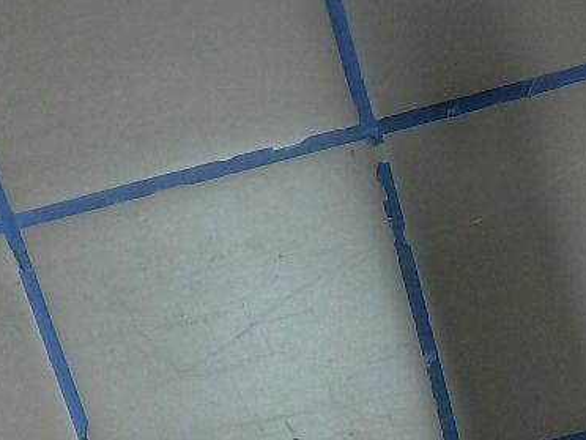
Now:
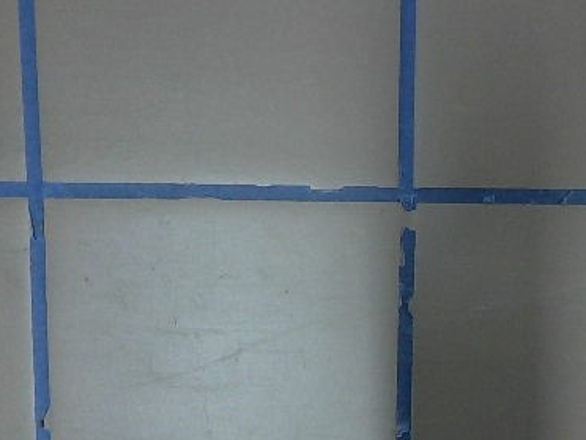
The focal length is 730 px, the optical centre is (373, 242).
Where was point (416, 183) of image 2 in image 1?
[377, 115]
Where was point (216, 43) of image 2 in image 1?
[138, 28]
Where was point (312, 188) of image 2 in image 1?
[275, 148]
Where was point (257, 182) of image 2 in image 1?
[220, 156]
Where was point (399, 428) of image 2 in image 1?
[427, 357]
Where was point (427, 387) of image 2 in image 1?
[443, 311]
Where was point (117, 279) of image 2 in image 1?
[114, 288]
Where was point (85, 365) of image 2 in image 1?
[109, 377]
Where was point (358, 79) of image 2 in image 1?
[289, 25]
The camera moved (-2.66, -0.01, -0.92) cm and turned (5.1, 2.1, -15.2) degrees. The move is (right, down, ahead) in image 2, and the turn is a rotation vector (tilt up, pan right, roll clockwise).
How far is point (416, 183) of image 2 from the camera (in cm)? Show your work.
Match in image 1: (377, 115)
Lens distortion: small
With the camera's turn undone = (377, 115) rotated by (-5.1, -2.1, 15.2) degrees = (375, 182)
Disparity in x = 375 - 416 = -41 px
Pixels from centre = 375 - 373 = 2 px
Depth = (focal length · move right - pixels from centre · move ahead) / disparity = (730 · (-2.66) - 2 · (-0.92)) / (-41) = (-1941.8 - (-1.84)) / (-41) = -1939.96 / (-41) = 47.3 cm
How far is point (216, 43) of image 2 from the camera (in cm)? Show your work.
Match in image 1: (138, 28)
Lens distortion: small
With the camera's turn undone = (138, 28) rotated by (-5.1, -2.1, 15.2) degrees = (170, 38)
Disparity in x = 170 - 216 = -46 px
Pixels from centre = 170 - 373 = -203 px
Depth = (focal length · move right - pixels from centre · move ahead) / disparity = (730 · (-2.66) - (-203) · (-0.92)) / (-46) = (-1941.8 - 186.76) / (-46) = -2128.56 / (-46) = 46.3 cm
